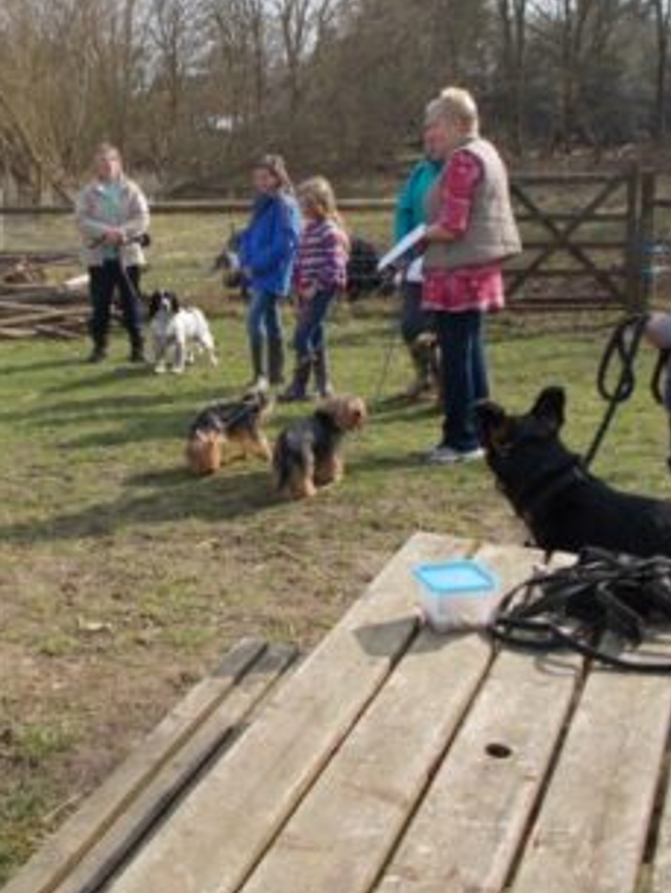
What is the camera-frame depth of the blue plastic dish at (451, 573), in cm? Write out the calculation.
Edges: (415, 579), (495, 573)
True size across the view ≈ 17.2 cm
Size in the image = √((495 − 415)² + (579 − 573)²) = 80 px
Focal length ≈ 1100 px
Distance = focal length × true size ÷ size in the image = 1100 × 17.2 ÷ 80 = 236.5 cm
